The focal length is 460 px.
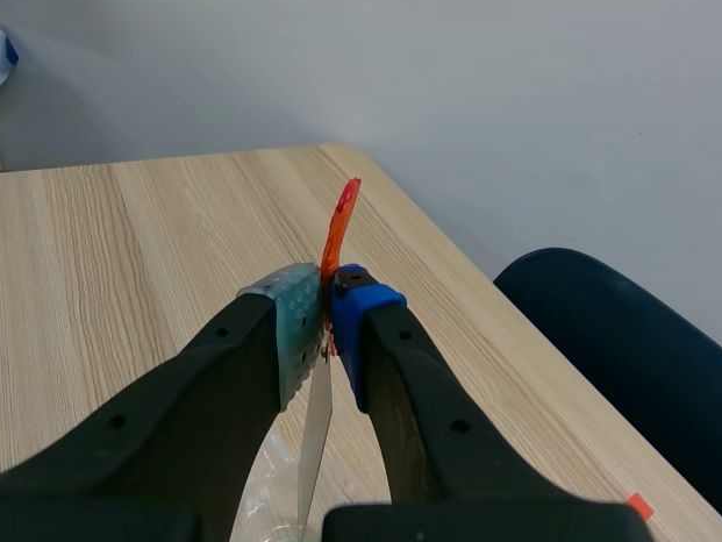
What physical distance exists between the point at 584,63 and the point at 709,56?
17.7 cm

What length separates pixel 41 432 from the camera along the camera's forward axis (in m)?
0.36

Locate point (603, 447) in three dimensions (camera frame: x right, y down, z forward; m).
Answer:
(0.247, 0.179, 0.455)

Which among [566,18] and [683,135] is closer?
[566,18]

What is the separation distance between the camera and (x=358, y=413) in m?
0.43

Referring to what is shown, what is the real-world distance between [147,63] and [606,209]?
33.06 inches

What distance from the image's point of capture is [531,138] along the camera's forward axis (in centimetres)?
76.1

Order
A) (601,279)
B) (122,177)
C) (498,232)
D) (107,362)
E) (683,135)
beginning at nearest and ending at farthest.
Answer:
(107,362), (601,279), (122,177), (683,135), (498,232)

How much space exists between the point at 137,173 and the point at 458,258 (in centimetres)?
45.5

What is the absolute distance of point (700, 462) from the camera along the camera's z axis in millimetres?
465

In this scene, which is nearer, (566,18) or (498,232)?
(566,18)

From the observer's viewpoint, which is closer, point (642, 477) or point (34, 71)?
point (642, 477)

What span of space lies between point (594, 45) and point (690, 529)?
2.046ft

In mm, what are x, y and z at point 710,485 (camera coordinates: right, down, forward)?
(360, 221, 456)

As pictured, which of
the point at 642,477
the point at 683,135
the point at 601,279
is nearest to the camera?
the point at 642,477

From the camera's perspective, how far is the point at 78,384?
39.1cm

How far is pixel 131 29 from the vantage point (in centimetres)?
69.3

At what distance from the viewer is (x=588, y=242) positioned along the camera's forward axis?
2.927 feet

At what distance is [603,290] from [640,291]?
0.134ft

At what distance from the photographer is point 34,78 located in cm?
75.2

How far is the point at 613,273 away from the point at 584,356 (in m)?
0.11

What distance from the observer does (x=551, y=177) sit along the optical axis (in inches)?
31.70

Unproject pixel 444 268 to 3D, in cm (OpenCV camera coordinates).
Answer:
(11.3, -0.4, 61.2)
